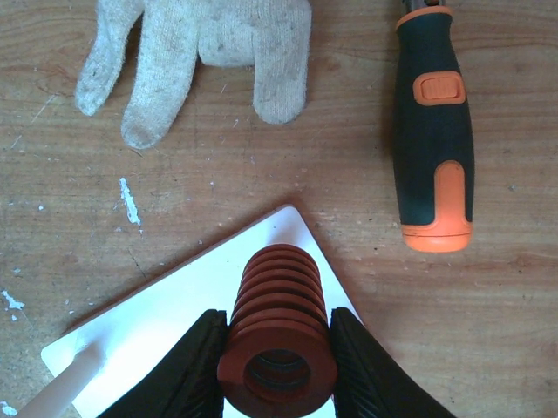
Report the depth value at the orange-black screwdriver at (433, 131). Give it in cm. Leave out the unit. 15.6
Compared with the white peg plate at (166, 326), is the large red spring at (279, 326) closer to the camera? yes
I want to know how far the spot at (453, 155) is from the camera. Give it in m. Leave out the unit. 0.155
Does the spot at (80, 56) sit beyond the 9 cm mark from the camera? yes
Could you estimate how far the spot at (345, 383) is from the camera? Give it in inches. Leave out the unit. 3.1
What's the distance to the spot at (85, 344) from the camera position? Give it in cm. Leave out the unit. 18.0
